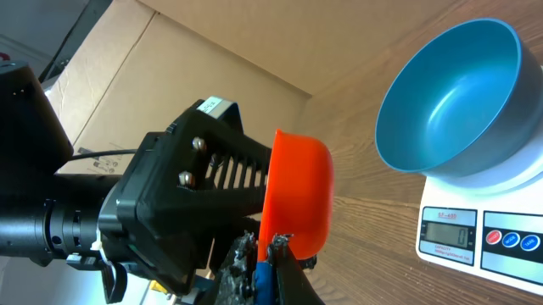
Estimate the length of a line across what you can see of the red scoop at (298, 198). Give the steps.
Physical span ≈ 2.9 cm
Endpoints: (265, 194), (332, 204)
Apparent span = √((332 − 265)² + (204 − 194)²) = 68 px
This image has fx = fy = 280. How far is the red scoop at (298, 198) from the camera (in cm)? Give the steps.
Distance = focal length × physical span / apparent span = 280 × 2.9 / 68 = 11.9 cm
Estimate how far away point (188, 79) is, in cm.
94.6
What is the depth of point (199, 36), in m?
0.965
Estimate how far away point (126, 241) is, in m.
0.129
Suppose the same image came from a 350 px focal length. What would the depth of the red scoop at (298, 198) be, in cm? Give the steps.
Distance = focal length × physical span / apparent span = 350 × 2.9 / 68 = 14.9 cm
